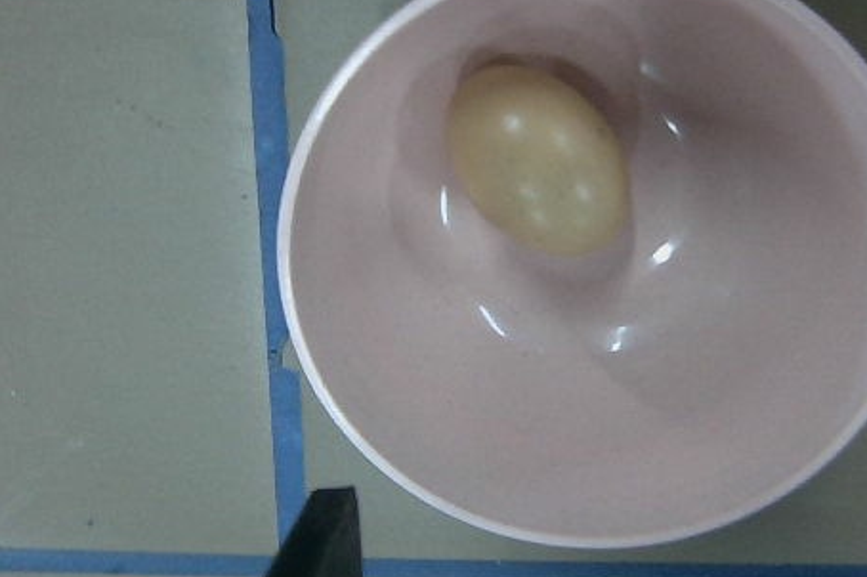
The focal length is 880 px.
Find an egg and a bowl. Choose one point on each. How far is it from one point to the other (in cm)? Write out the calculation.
Egg: at (539, 161), depth ≈ 22.5 cm
Bowl: at (636, 390), depth ≈ 25.9 cm
Offset across the image ≈ 7.2 cm
Depth offset = 25.9 - 22.5 = 3.4 cm
Total distance = √(offset across the image² + depth offset²) = √(7.2² + 3.4²) = 8.0 cm
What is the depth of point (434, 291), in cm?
24.6
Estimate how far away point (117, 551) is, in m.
0.300
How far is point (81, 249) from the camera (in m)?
0.264
